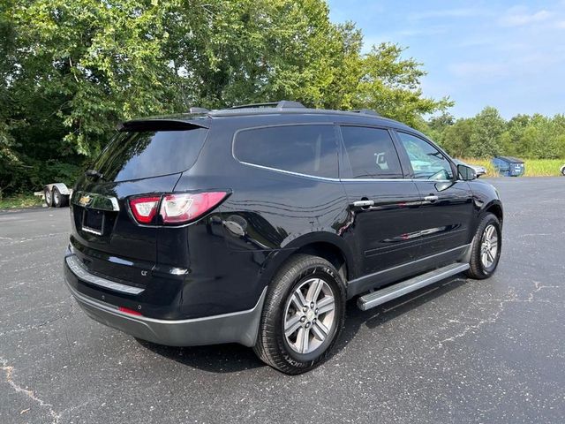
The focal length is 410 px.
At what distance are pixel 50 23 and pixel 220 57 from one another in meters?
9.47

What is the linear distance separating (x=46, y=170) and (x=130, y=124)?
50.7 ft

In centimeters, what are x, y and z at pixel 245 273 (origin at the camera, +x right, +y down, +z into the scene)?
(-23, 38, 255)

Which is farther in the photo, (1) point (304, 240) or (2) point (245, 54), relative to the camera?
(2) point (245, 54)

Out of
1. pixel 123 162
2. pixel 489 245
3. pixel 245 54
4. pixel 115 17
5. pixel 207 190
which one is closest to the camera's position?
pixel 207 190

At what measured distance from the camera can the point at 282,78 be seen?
22047 millimetres

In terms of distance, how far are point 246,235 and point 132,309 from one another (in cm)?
83

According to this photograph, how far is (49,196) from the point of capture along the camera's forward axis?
1311cm

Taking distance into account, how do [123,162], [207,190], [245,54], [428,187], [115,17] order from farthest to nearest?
[245,54], [115,17], [428,187], [123,162], [207,190]

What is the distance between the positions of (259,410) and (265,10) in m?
22.4

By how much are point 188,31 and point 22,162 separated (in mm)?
8386

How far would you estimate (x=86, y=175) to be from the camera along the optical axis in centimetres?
315

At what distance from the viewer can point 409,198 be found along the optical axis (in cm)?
373

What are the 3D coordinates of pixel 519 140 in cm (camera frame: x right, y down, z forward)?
(4185, -1255, 7319)

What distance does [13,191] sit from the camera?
15672mm

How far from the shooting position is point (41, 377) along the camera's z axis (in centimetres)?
285

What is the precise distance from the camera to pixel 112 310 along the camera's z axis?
263 cm

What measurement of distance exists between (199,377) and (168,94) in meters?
17.1

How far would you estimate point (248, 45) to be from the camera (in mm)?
20234

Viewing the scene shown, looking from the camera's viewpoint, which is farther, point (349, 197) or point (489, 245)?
point (489, 245)

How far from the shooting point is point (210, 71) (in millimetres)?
21531

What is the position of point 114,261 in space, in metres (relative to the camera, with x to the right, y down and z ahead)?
(-1.08, 0.31, 2.66)

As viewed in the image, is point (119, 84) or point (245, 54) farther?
point (245, 54)
